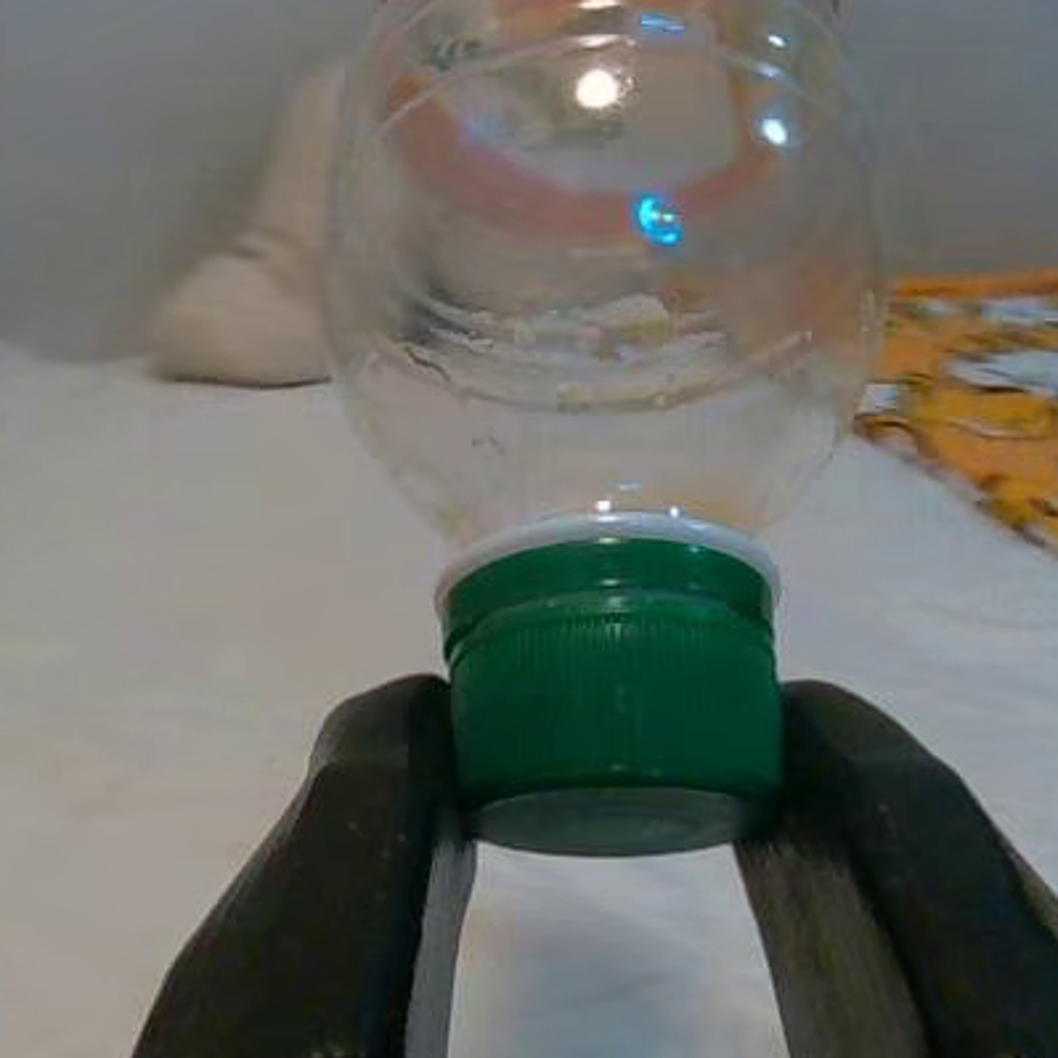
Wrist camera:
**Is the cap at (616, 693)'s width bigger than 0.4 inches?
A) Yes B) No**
A) Yes

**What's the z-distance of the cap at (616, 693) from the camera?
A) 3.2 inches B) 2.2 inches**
A) 3.2 inches

